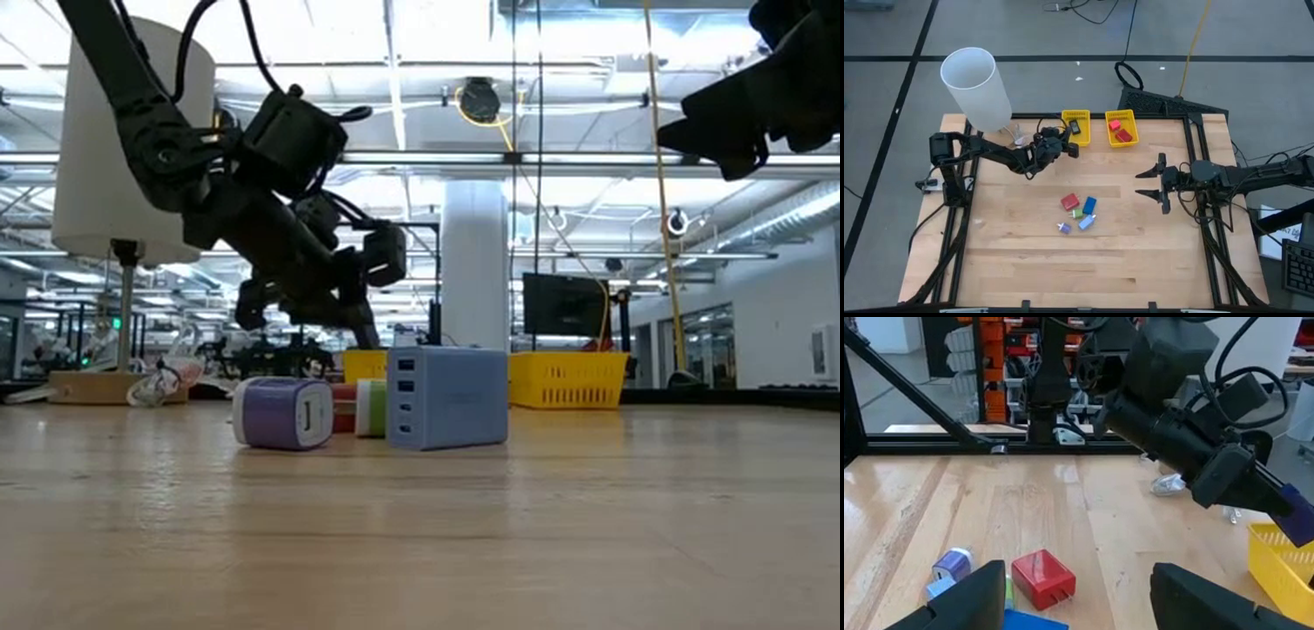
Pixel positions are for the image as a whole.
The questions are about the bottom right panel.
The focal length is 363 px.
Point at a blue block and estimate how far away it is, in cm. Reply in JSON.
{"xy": [1297, 511], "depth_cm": 35.3}
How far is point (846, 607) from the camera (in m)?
0.364
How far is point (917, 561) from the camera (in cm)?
42.7
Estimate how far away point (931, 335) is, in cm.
353.7
